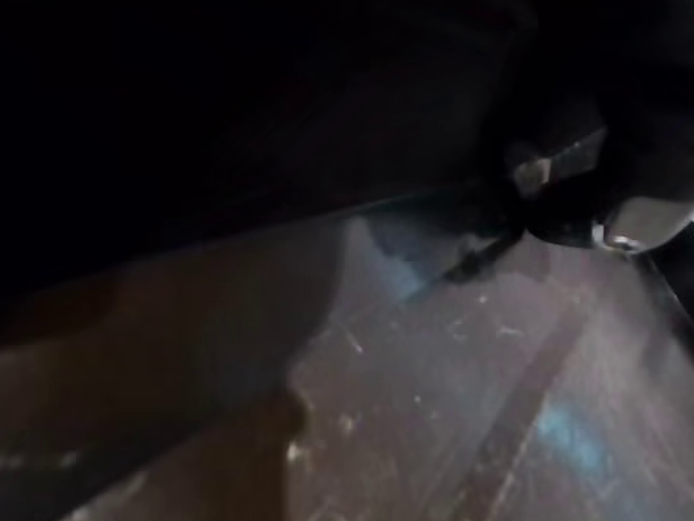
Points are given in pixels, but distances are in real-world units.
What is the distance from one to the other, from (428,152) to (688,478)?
0.387 ft

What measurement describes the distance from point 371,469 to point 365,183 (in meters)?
0.042

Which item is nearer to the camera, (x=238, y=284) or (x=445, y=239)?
(x=238, y=284)

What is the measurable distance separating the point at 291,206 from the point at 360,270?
0.047 feet

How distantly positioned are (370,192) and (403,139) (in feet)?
0.035

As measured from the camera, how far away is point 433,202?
0.079 metres

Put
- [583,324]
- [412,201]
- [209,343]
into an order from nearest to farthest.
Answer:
[209,343] < [412,201] < [583,324]

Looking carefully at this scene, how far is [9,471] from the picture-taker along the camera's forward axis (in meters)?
0.034

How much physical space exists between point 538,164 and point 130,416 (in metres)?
0.072

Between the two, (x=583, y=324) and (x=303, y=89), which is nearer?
(x=303, y=89)

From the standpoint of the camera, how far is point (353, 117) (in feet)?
0.198

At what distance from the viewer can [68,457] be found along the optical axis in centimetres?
3.7

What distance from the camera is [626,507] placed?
0.078 meters

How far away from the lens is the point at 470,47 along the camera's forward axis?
0.062m

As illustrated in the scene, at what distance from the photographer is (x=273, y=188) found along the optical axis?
56 mm

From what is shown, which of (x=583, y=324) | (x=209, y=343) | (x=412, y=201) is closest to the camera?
(x=209, y=343)

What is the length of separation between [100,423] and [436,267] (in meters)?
0.054

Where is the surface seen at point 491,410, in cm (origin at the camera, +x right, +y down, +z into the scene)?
(2.4, 2.5, 6.6)

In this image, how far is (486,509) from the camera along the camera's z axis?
0.188 ft

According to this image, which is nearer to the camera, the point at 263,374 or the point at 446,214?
the point at 263,374

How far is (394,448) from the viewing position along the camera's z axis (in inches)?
2.07

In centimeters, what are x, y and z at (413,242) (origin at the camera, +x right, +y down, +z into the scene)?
(1.2, -0.3, 7.2)

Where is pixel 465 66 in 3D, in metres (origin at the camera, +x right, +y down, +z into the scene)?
(0.020, -0.032, 0.064)
